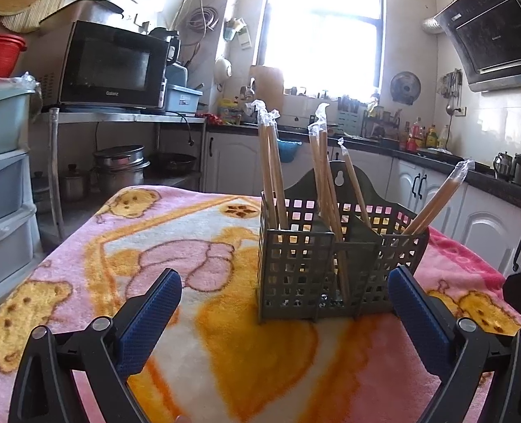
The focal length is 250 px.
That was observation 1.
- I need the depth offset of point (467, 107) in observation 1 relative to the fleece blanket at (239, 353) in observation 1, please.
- 105.2 cm
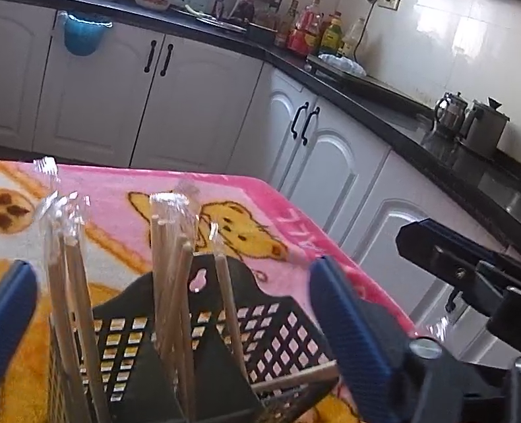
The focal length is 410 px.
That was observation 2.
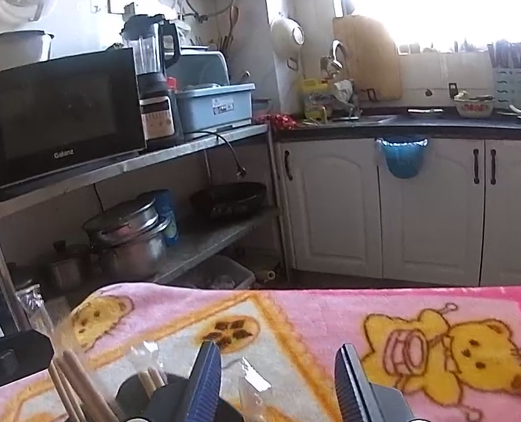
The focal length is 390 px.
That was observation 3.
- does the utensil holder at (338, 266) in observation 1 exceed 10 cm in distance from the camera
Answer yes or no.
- yes
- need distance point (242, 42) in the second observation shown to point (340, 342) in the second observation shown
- 152.2 cm
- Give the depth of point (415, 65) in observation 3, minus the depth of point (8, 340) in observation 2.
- 166.4 cm
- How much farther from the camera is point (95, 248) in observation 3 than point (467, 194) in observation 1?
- 34.8 cm
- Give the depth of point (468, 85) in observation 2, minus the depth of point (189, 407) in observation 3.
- 122.1 cm
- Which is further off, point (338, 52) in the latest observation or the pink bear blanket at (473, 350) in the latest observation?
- point (338, 52) in the latest observation
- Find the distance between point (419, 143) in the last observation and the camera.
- 123.5 cm
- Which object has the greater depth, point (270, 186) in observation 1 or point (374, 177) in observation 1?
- point (374, 177) in observation 1
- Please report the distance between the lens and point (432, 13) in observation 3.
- 167.5 cm
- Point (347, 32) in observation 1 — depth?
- 180.1 cm
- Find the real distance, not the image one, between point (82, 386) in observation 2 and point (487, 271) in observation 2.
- 20.0 cm
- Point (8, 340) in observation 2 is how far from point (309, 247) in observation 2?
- 56.3 cm
